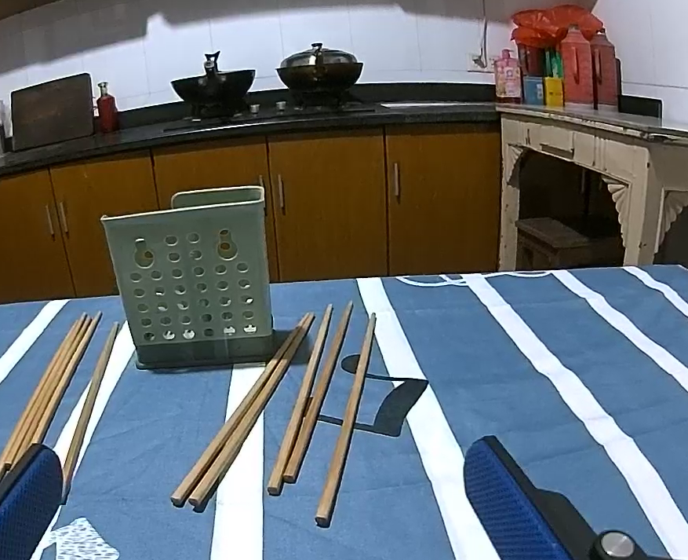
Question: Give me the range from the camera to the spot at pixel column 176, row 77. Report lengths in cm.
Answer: 188.8 centimeters

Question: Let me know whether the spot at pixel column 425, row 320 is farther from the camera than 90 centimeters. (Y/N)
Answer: N

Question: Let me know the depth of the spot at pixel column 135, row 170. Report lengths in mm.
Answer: 1472 millimeters

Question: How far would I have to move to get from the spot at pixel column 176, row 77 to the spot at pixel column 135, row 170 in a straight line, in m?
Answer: 0.666 meters

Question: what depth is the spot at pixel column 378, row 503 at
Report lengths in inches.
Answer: 10.6 inches

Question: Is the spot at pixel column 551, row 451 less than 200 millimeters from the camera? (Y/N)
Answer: N

